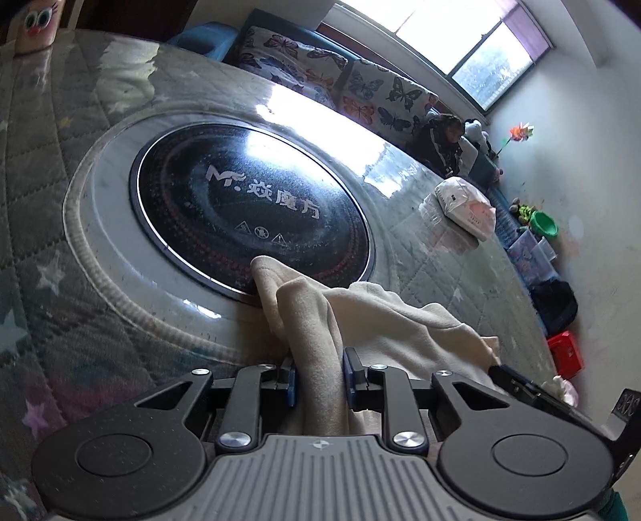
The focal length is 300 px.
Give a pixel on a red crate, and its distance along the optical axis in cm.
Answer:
(565, 354), 134.2 cm

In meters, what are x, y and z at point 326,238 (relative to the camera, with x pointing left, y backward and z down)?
(-0.003, -0.263, -0.039)

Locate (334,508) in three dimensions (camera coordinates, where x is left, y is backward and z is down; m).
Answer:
(-0.002, -0.041, 0.039)

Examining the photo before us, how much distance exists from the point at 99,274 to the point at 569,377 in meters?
2.12

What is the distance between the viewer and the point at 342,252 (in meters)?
0.26

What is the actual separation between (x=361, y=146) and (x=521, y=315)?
1.361ft

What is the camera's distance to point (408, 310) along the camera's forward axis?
8.69 inches

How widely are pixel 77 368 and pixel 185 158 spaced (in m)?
0.19

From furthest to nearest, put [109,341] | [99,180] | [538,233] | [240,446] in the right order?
[538,233] > [99,180] > [109,341] > [240,446]

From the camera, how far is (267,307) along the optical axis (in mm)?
166

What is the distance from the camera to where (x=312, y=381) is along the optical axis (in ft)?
0.41

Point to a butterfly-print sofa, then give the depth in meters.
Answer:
(341,76), 1.439 meters

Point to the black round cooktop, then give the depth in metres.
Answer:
(248, 209), 0.231 metres

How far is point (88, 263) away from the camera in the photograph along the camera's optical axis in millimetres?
130

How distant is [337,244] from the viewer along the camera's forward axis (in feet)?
0.87

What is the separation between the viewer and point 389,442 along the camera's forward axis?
2.41 inches

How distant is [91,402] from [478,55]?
3.40m

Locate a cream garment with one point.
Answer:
[372, 316]

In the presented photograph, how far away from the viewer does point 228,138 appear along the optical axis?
27.2cm

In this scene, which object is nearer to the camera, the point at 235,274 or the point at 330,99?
the point at 235,274

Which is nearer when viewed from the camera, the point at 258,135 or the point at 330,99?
the point at 258,135
